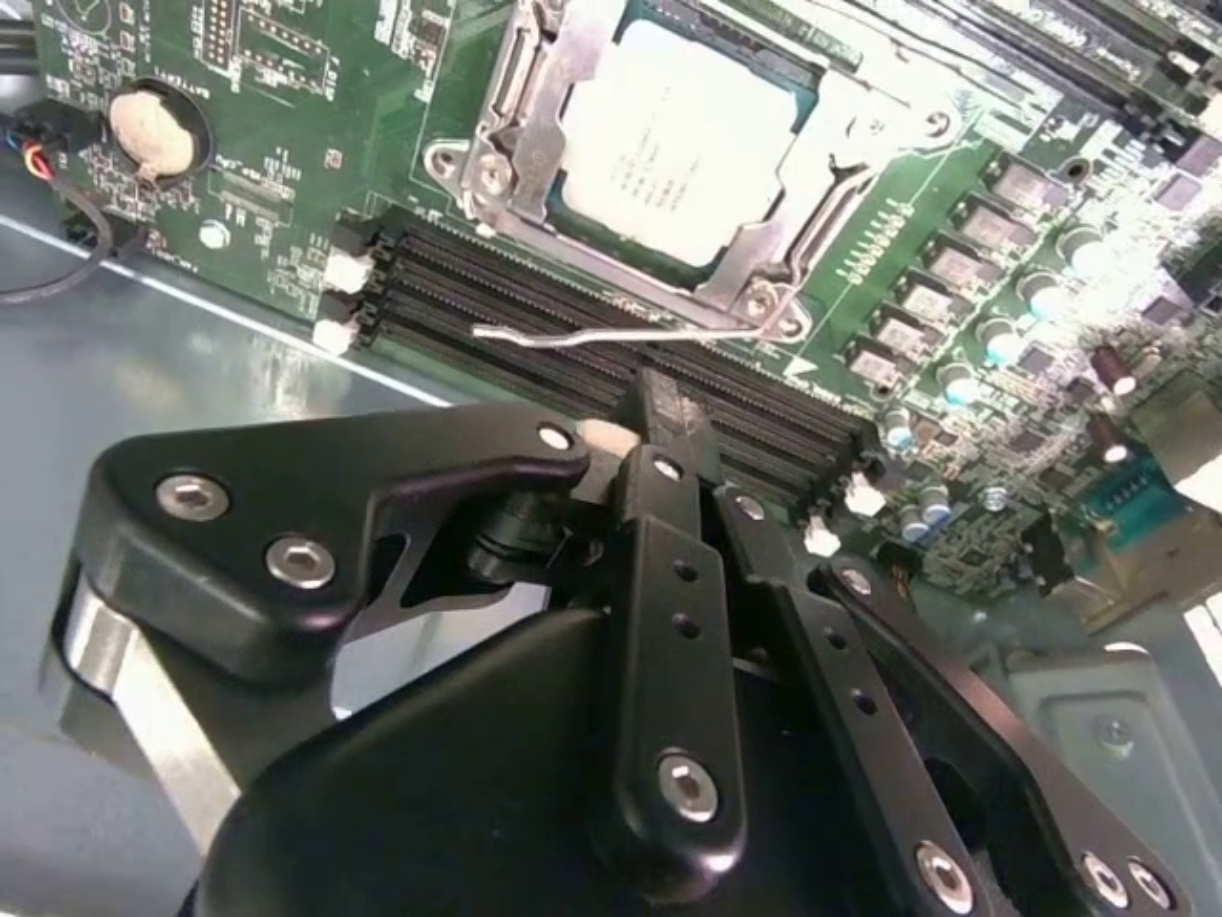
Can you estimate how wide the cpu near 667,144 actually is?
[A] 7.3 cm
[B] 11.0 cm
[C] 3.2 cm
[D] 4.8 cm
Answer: [D] 4.8 cm
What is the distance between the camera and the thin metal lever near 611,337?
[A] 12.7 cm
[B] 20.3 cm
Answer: [B] 20.3 cm
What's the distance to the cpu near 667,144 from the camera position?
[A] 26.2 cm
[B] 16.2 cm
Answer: [B] 16.2 cm
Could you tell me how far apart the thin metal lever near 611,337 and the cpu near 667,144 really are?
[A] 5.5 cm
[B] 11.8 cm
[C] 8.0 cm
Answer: [A] 5.5 cm
